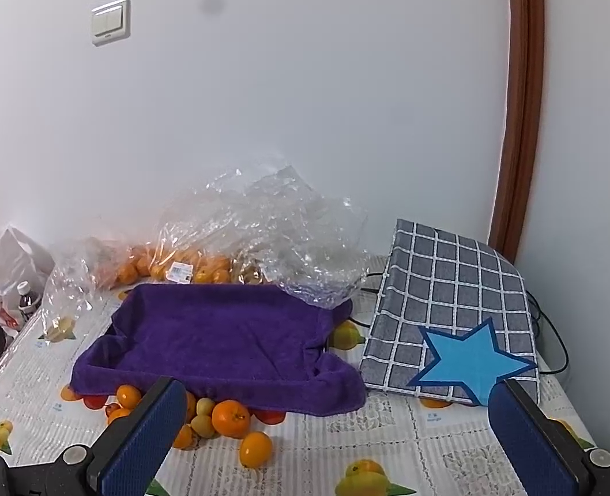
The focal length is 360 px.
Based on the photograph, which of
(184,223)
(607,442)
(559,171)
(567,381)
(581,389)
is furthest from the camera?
(184,223)

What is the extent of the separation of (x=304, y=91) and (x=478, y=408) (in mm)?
578

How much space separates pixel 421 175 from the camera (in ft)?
2.192

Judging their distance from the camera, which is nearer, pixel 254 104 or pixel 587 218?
pixel 587 218

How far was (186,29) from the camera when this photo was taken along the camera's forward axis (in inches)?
21.57

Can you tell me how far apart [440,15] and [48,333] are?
89.3 centimetres

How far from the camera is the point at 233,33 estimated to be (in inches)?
21.87

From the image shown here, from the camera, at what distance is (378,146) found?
2.121 feet

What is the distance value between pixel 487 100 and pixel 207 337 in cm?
66.1

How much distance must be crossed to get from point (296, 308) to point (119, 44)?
0.615 metres

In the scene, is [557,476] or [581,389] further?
[581,389]

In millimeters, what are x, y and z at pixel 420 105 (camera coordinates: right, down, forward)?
(210, -272, 608)

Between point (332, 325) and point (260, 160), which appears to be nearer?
point (332, 325)

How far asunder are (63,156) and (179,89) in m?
0.320

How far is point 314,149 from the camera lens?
0.653 m

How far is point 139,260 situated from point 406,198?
21.75 inches

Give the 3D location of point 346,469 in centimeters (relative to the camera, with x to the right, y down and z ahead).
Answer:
(3.9, 22.4, 30.8)

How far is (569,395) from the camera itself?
43.5 centimetres

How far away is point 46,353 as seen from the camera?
1.492 ft

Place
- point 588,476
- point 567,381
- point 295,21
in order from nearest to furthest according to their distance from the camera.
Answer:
1. point 588,476
2. point 567,381
3. point 295,21

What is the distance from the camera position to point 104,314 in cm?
55.4

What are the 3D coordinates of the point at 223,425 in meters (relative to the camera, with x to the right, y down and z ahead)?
(-0.089, 0.185, 0.335)

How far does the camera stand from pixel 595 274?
1.341ft
